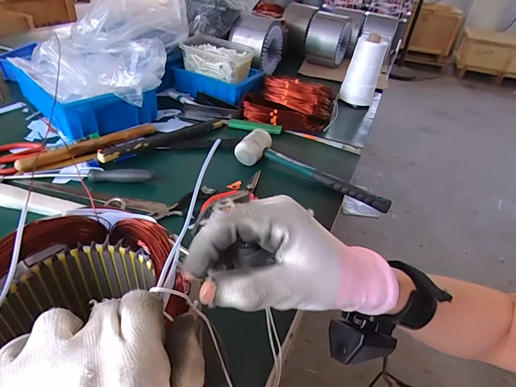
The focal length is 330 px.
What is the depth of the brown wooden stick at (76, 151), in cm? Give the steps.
Edge pixels: (15, 169), (157, 130)
Actual size ≈ 27.3 cm
Size in pixels = √((157 - 15)² + (169 - 130)²) = 147 px
Distance from the camera = focal length × actual size / size in pixels = 330 × 27.3 / 147 = 61.3 cm
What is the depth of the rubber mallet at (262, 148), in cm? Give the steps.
Edge pixels: (234, 147), (391, 201)
Actual size ≈ 30.2 cm
Size in pixels = √((391 - 234)² + (201 - 147)²) = 166 px
Distance from the camera = focal length × actual size / size in pixels = 330 × 30.2 / 166 = 60.0 cm
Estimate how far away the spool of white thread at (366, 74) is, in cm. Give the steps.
Edge pixels: (375, 32), (353, 106)
Actual size ≈ 21.1 cm
Size in pixels = √((375 - 353)² + (106 - 32)²) = 77 px
Distance from the camera = focal length × actual size / size in pixels = 330 × 21.1 / 77 = 90.4 cm
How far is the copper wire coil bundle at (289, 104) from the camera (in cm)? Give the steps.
Edge pixels: (243, 97), (332, 112)
Actual size ≈ 21.3 cm
Size in pixels = √((332 - 243)² + (112 - 97)²) = 90 px
Distance from the camera = focal length × actual size / size in pixels = 330 × 21.3 / 90 = 78.1 cm
